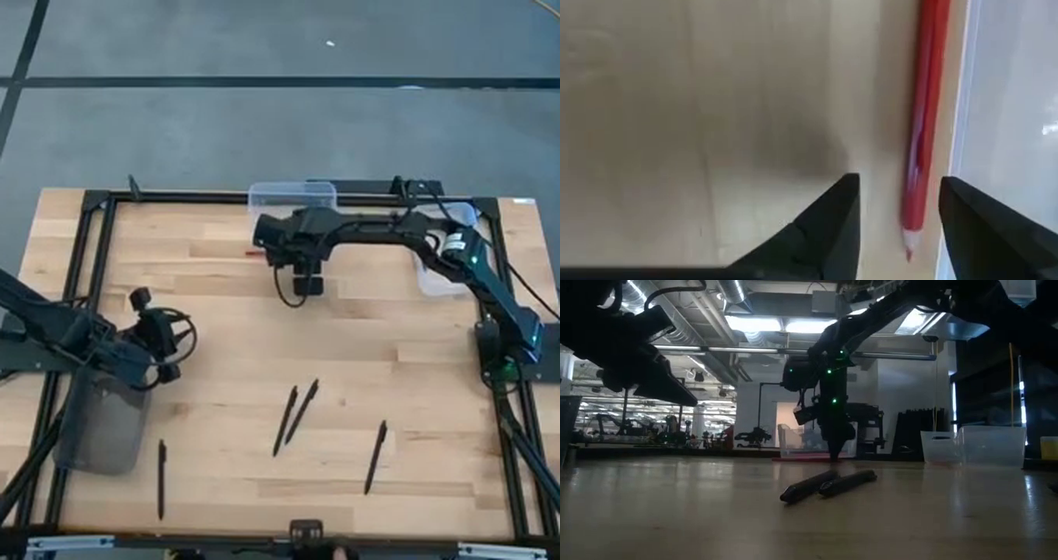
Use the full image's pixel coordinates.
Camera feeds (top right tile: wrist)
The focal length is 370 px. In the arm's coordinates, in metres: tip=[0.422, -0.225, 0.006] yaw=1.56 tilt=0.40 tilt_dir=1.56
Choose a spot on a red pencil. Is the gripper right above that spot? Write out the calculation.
Red pencil: pixel (927, 79)
Going straight down, the gripper lands at: (877, 179)
Gap right in the picture ≈ 0.014 m
Gap up in the picture ≈ 0.033 m
Picture right, in the arm's axes = (cos(yaw), sin(yaw)) = (cos(1.56), sin(1.56)) = (0.011, 1.000)
Picture up, in the arm's axes = (-sin(yaw), cos(yaw)) = (-1.000, 0.011)
Move = gap right · picture right + gap up · picture up = 0.014 · (0.011, 1.000) + 0.033 · (-1.000, 0.011) = (-0.033, 0.014) m
New position = tip + move = (0.422, -0.225) + (-0.033, 0.014) = (0.389, -0.211) m
Length of the move = √((-0.033)² + 0.014²) = 0.036 m
Lined up (within 0.02 m)? 0.036 ≥ 0.02, so no
